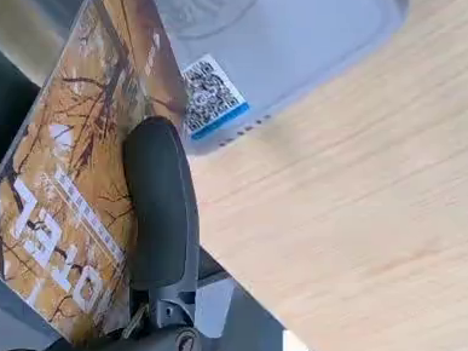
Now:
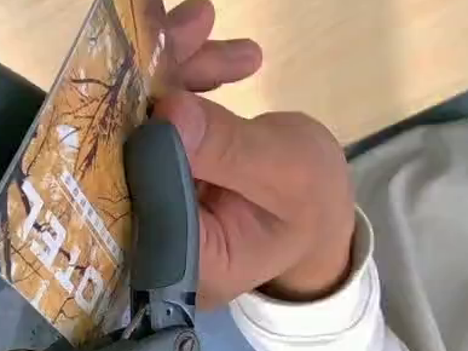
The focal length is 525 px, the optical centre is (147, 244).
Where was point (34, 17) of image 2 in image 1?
[368, 278]
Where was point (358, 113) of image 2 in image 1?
out of view
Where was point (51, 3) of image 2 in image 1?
[395, 266]
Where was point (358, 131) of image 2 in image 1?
out of view
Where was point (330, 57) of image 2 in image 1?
out of view
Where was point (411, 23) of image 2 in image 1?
out of view
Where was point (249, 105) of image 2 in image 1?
out of view
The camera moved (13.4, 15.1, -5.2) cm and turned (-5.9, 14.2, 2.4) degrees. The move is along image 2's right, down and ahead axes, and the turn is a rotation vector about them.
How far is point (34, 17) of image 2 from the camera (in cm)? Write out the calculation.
In image 1: (368, 278)
Lens distortion: small
Without the rotation = (368, 278) rotated by (5.9, -14.2, -2.4) degrees = (227, 217)
Parallax in y = 217 - 17 = 200 px
Pixels from centre = 217 - 244 = -27 px
Depth = (focal length * move down - pixels from centre * move ahead) / parallax = (525 * 15.1 - (-27) * (-5.2)) / 200 = (7927.5 - 140.4) / 200 = 7787.1 / 200 = 38.9 cm
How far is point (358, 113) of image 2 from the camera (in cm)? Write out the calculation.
In image 1: out of view, so can't triangulate
Depth ≈ 54.5 cm
